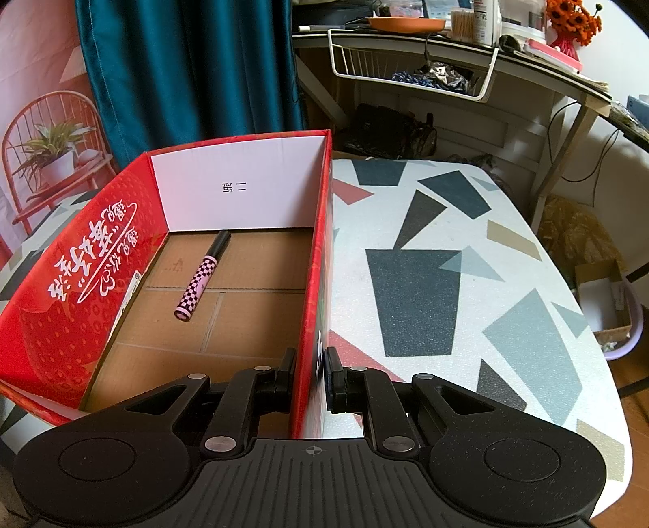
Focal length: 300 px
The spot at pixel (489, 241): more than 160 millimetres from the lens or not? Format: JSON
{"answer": true}
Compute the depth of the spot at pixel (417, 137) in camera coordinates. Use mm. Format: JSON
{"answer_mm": 850}
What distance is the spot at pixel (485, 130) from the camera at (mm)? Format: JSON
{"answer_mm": 851}
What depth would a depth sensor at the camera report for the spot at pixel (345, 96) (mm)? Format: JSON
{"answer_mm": 928}
